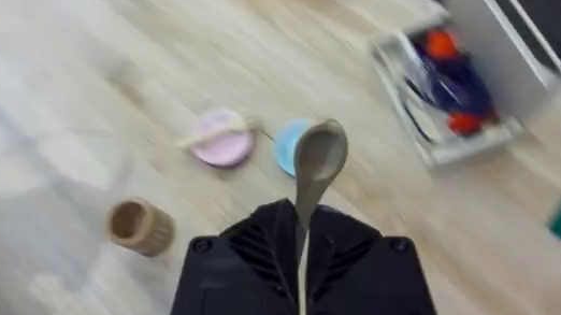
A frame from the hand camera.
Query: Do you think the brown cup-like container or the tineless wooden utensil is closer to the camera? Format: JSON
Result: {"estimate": "tineless wooden utensil"}
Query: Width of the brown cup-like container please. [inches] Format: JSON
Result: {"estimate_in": 2.2}
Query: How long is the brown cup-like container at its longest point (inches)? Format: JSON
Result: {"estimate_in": 3.1}
